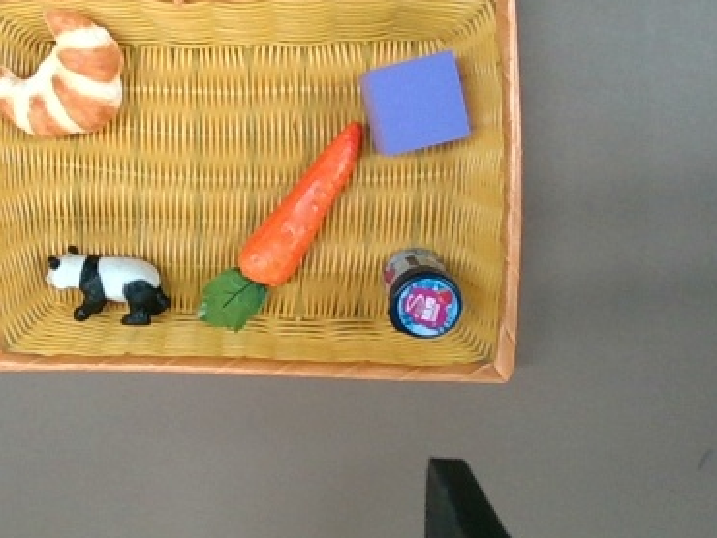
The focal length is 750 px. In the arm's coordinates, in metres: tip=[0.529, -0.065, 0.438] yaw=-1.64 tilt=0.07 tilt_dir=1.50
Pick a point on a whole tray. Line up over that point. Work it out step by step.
Whole tray: pixel (510, 171)
Going straight down, the gripper lands at: (277, 255)
Error right in the picture ≈ 0.162 m
Error up in the picture ≈ 0.060 m
Picture right, in the arm's axes = (cos(yaw), sin(yaw)) = (cos(-1.64), sin(-1.64)) = (-0.069, -0.998)
Picture up, in the arm's axes = (-sin(yaw), cos(yaw)) = (0.998, -0.069)
Move = error right × picture right + error up × picture up = 0.162 × (-0.069, -0.998) + 0.060 × (0.998, -0.069) = (0.049, -0.166) m
Target = tip + move = (0.529, -0.065) + (0.049, -0.166) = (0.578, -0.231) m
Length of the move = √(0.049² + (-0.166)²) = 0.173 m
Lined up to begin with (within 0.02 m)? 0.173 ≥ 0.02, so no
